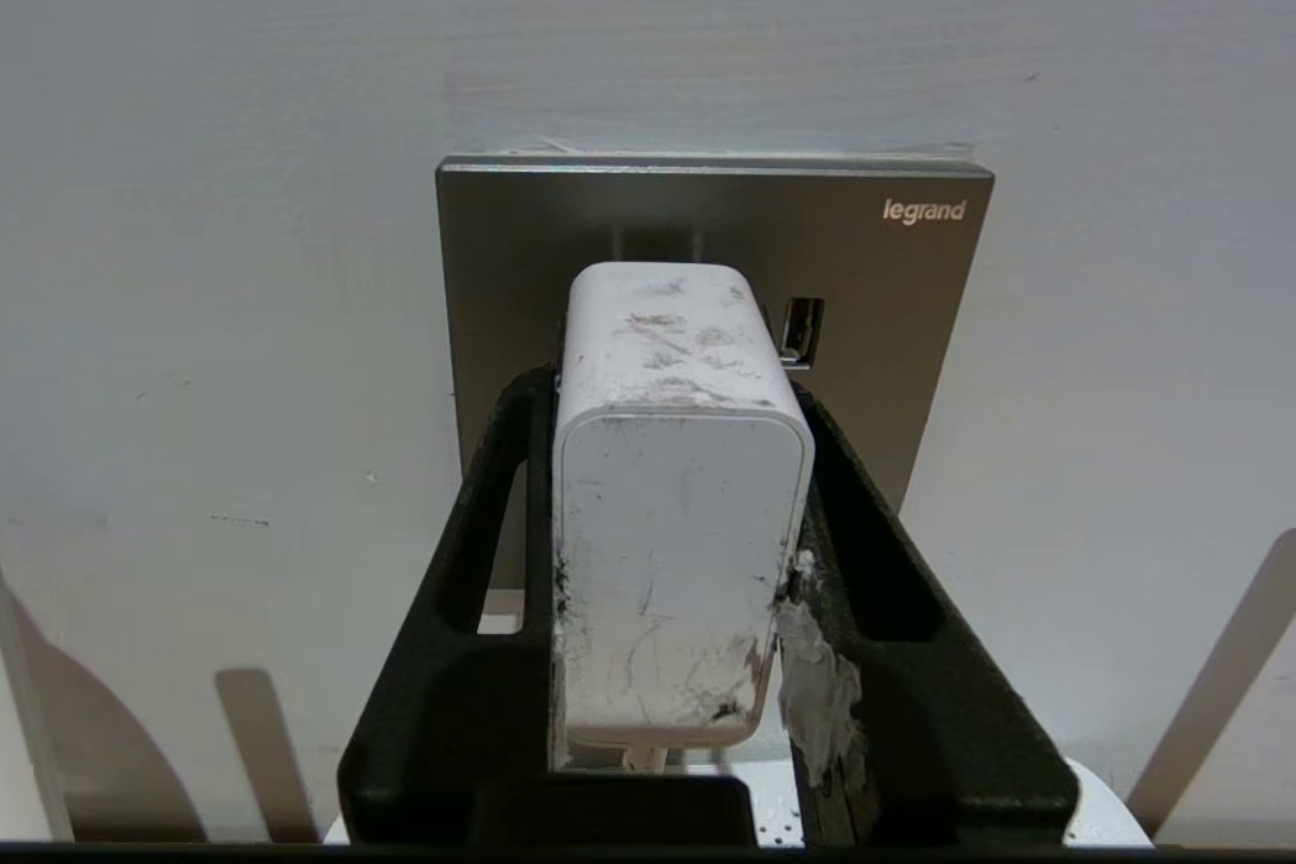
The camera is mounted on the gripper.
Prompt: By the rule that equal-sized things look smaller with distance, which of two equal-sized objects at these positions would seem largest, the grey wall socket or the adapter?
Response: the adapter

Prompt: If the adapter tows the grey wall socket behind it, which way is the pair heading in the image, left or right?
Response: left

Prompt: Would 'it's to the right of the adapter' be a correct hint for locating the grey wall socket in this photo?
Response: yes

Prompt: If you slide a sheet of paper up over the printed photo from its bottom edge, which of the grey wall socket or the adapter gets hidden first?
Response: the adapter

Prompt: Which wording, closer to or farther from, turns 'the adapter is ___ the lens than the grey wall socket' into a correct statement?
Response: closer to

